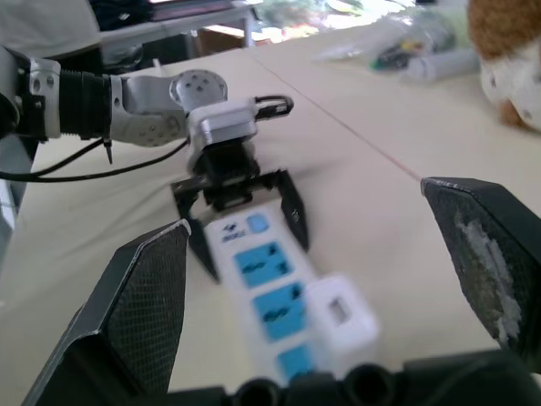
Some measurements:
lens-to-spot at <247, 136> distance ... 27 centimeters.
the charger depth ... 18 centimeters.
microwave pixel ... Not found.
more distant of the spot at <331, 106> / the spot at <242, 164> ... The spot at <331, 106>.
